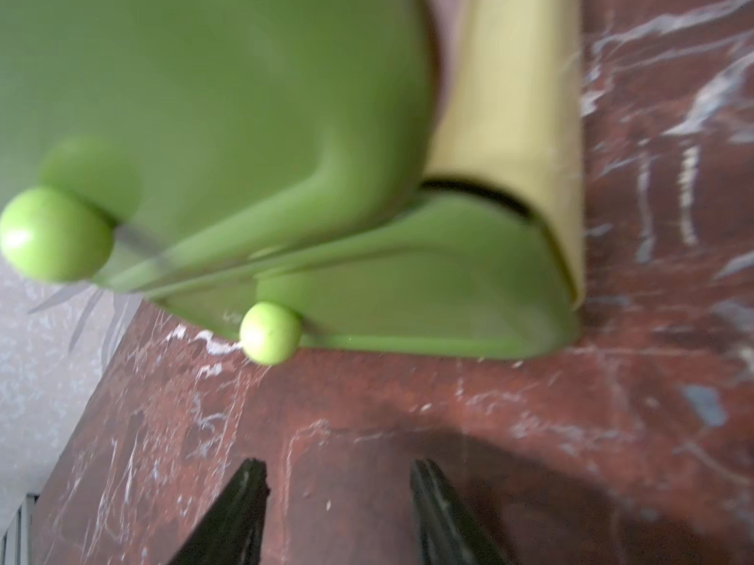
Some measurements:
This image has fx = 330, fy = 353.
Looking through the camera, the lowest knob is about 0.121 m away.
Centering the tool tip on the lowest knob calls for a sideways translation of 0.026 m to the left.
